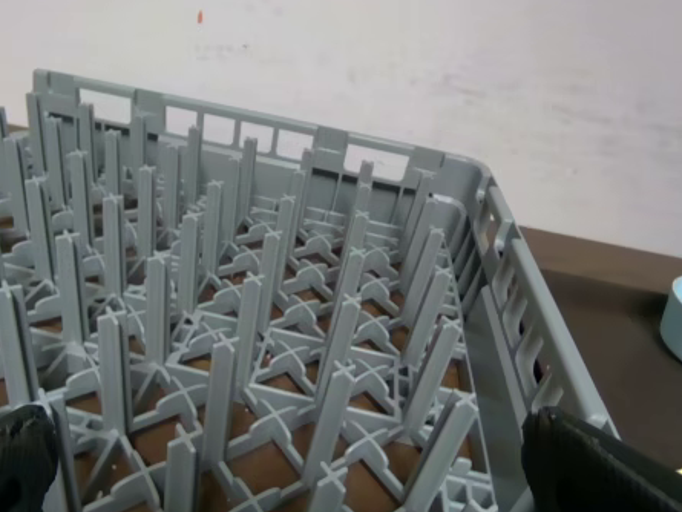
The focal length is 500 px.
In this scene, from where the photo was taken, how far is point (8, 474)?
7.6 centimetres

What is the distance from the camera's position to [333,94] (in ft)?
1.85

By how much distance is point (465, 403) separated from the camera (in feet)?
0.70

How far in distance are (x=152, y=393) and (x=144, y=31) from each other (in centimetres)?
43.5

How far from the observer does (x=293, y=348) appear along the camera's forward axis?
1.070 ft

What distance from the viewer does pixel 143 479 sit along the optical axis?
0.22 meters

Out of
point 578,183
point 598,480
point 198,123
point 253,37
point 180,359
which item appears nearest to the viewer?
point 598,480

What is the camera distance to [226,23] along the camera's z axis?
20.88 inches

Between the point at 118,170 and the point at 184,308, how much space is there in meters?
0.21

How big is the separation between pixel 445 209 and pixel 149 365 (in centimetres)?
31.6

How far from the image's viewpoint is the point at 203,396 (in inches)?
10.94

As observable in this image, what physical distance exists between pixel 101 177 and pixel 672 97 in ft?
1.96

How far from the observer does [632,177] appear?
1.970ft

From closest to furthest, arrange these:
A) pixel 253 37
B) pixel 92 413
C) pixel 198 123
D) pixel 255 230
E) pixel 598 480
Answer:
pixel 598 480 → pixel 92 413 → pixel 255 230 → pixel 198 123 → pixel 253 37

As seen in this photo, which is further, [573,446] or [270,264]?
[270,264]

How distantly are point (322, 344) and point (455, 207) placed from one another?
21.9cm

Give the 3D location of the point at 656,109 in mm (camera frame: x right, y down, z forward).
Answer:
(331, -155, 564)

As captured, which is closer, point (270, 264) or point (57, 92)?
point (270, 264)

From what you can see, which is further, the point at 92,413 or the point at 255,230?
the point at 255,230

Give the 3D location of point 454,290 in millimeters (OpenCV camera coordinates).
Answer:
(94, 29, 435)

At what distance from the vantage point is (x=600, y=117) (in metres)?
0.57

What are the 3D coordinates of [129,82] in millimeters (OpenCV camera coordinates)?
(-250, -206, 564)

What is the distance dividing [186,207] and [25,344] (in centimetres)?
25.4
